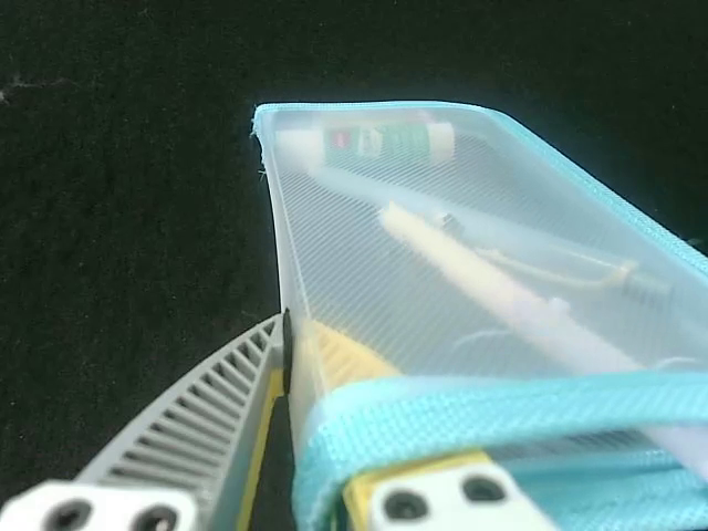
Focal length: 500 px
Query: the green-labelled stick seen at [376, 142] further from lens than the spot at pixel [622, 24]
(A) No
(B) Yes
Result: (A)
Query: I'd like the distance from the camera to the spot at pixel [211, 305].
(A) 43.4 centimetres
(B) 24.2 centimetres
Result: (B)
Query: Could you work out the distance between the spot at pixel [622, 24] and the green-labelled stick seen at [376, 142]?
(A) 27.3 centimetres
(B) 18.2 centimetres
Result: (B)
